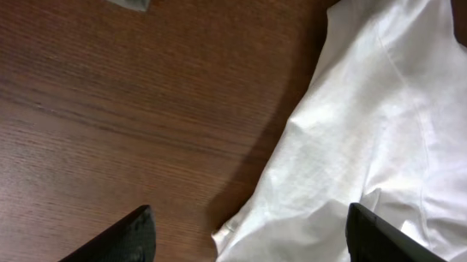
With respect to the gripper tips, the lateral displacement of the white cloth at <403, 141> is 9.8cm to the right.
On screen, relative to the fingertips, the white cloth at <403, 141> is higher.
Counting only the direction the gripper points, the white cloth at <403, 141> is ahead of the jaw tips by 8.5cm.
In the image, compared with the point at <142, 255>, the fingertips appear higher.
